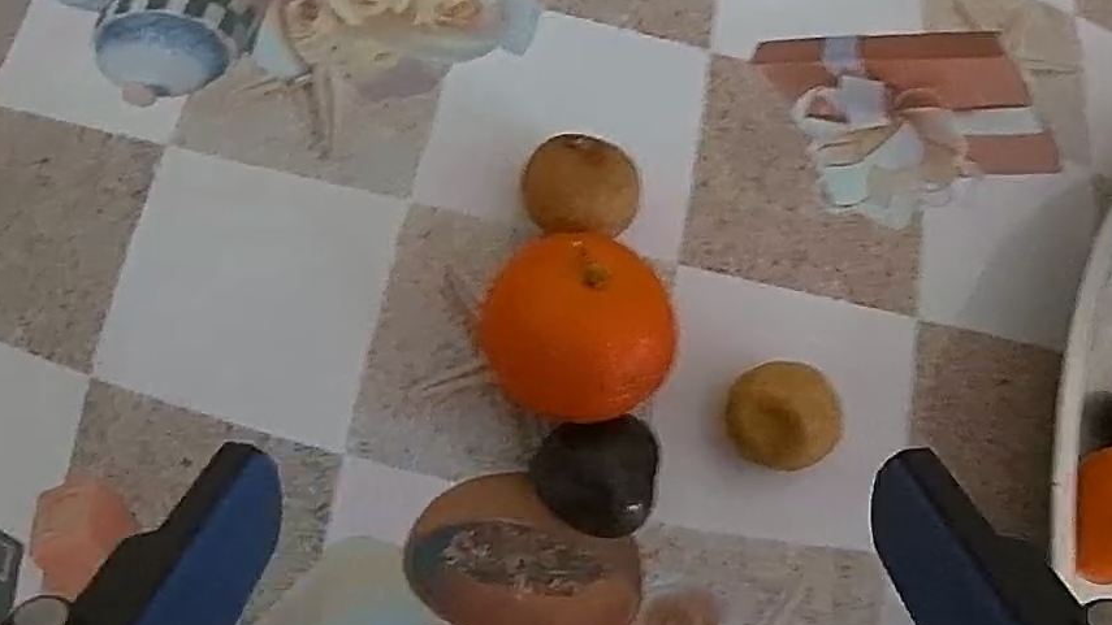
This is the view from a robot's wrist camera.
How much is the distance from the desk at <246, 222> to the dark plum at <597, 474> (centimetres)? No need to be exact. 10 centimetres
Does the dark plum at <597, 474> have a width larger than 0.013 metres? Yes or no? yes
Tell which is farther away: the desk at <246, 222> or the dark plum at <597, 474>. the desk
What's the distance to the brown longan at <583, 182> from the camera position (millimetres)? 173 millimetres
